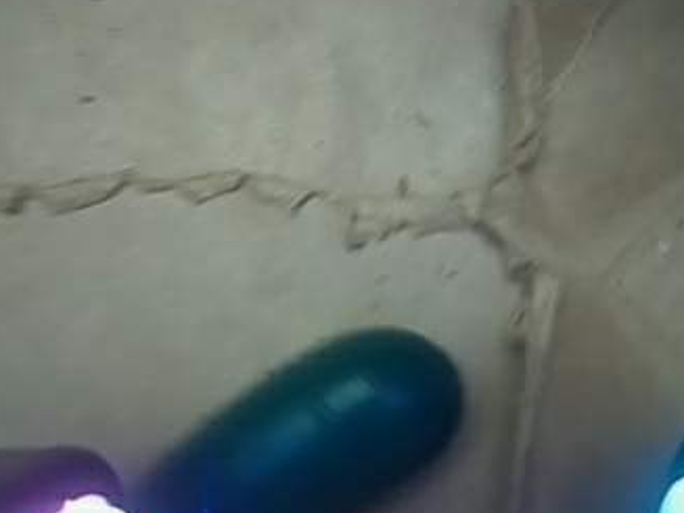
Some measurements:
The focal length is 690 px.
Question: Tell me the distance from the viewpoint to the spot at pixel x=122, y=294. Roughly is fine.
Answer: 0.11 m.

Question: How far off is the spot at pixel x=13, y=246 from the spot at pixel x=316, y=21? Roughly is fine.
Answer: 0.06 m.

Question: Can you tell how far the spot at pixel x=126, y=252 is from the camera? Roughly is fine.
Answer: 0.11 m.

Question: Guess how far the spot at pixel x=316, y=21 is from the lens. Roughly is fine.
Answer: 0.11 m.

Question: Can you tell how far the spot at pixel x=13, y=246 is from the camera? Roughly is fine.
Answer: 0.11 m.

